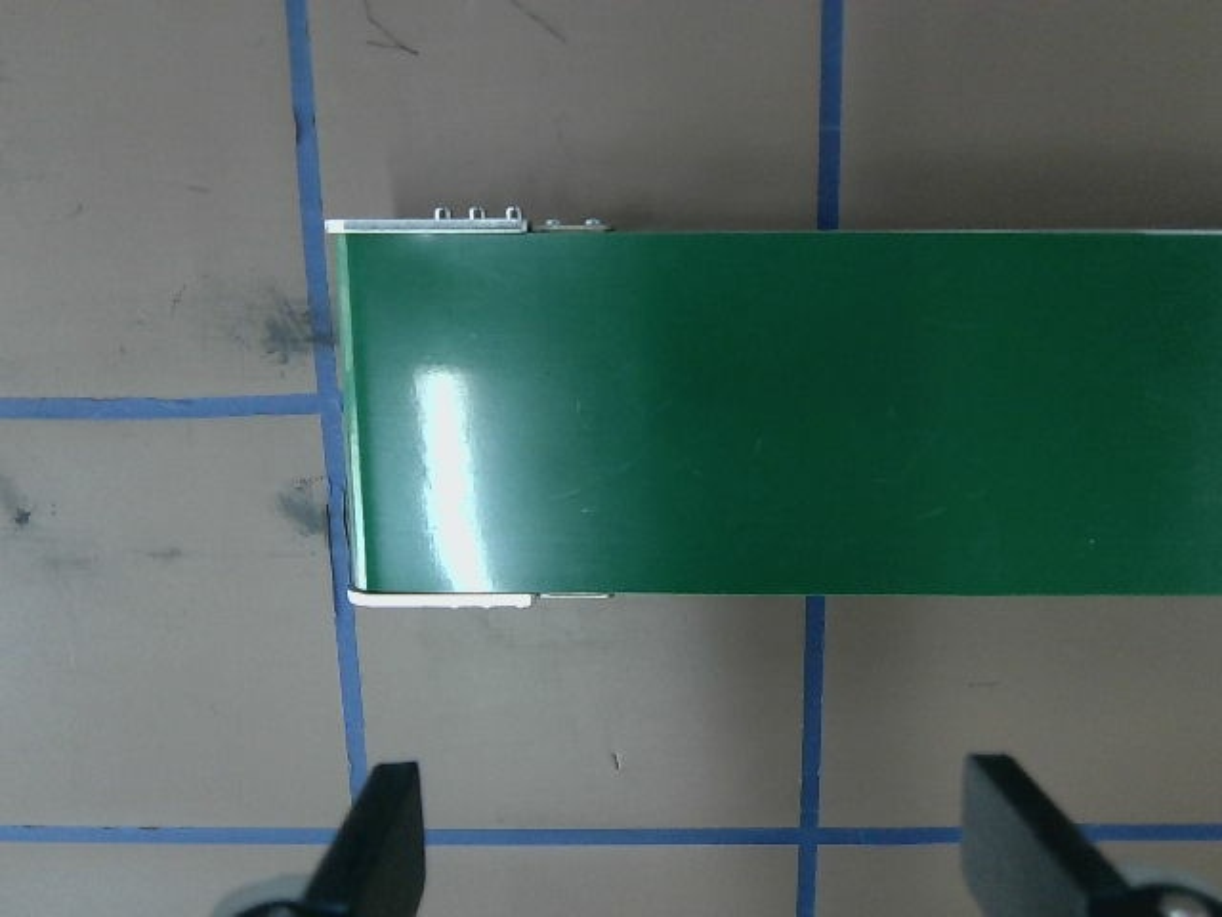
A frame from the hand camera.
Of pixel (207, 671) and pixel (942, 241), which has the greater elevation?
pixel (942, 241)

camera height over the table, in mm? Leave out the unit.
429

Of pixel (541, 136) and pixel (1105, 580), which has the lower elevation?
pixel (541, 136)

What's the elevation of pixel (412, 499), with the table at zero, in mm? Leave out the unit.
69

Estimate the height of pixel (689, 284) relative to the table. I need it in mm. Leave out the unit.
67

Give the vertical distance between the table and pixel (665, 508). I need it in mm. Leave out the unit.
69

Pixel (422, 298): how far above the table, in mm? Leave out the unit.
69

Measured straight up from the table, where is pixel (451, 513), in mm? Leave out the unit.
69

